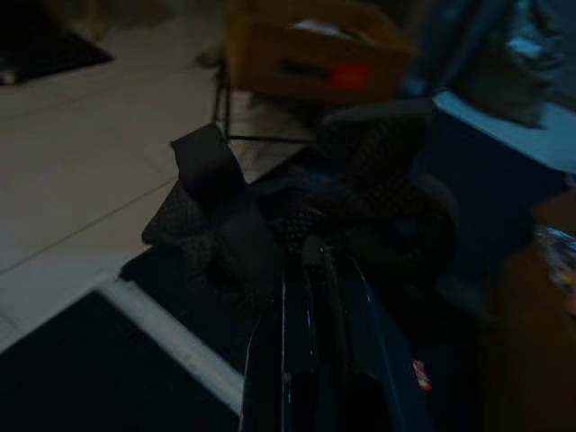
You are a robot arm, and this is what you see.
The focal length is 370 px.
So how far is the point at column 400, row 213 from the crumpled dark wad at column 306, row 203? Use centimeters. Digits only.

2.8

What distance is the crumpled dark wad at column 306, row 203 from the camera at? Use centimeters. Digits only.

11.5

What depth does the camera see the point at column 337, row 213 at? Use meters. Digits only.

0.114

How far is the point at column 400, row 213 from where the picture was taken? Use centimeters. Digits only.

10.9

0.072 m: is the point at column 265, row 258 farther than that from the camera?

Yes

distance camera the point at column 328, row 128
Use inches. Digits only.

4.3

